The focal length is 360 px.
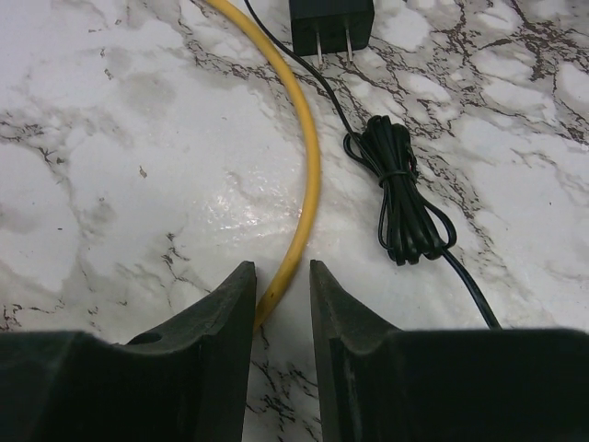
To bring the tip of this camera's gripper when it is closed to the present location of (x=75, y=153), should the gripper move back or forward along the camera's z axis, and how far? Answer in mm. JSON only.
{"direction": "forward", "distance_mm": 19}

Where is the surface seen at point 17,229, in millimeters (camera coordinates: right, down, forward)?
(-128, 3, 164)

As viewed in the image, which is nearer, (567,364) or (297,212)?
(567,364)

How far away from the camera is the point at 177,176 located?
164 millimetres

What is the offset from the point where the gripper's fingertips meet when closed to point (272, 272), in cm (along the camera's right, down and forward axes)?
(-0.4, 0.1, 0.6)

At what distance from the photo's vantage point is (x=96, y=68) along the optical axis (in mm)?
175

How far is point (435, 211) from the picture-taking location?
130 millimetres

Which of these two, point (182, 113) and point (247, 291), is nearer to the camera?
point (247, 291)

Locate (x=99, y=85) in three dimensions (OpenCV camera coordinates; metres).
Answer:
(-0.095, -0.067, 0.173)

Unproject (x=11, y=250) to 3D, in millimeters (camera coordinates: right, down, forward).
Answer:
(-130, 13, 162)

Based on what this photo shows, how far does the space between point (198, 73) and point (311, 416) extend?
161 millimetres

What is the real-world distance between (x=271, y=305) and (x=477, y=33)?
15.7 cm

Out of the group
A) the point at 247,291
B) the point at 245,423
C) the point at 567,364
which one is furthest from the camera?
the point at 245,423

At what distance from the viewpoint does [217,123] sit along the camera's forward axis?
0.547 feet

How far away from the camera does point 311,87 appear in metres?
0.168

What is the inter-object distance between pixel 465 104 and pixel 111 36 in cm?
17.3

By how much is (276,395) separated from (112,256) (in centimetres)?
9.3

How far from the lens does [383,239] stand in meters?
0.154

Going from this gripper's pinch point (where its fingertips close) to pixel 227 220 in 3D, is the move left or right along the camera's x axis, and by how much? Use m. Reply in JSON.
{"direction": "left", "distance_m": 0.024}

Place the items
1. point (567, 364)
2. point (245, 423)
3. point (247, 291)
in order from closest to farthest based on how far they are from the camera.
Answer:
point (567, 364) → point (247, 291) → point (245, 423)

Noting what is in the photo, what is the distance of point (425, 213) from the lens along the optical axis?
0.132 m

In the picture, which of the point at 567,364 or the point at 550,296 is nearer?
the point at 567,364

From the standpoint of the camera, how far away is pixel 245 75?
0.558 ft

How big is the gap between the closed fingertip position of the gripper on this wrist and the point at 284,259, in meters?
0.006

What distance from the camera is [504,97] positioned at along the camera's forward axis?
0.532 feet

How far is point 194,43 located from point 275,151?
0.225ft

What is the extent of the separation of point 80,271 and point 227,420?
0.364 feet
